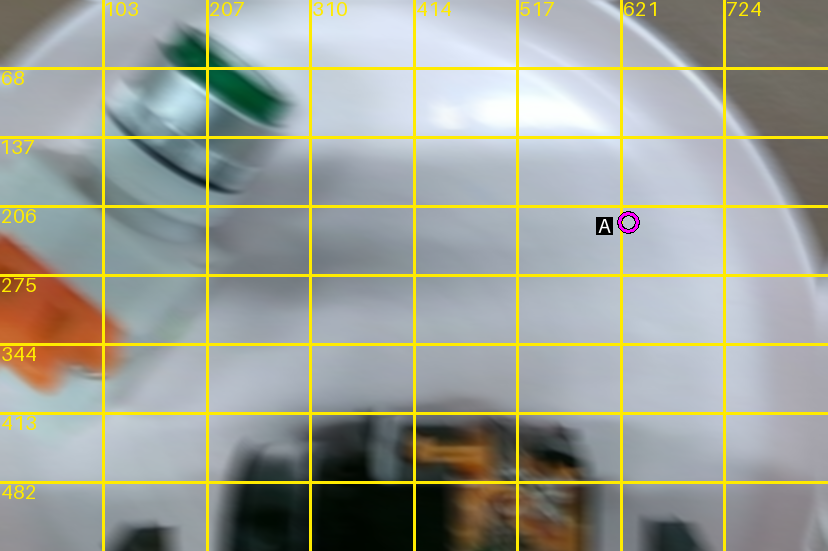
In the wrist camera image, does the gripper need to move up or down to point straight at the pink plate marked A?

Up.

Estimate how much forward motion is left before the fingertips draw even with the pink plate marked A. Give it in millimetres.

6 millimeters.

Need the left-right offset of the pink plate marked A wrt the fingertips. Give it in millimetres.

44 millimeters to the right.

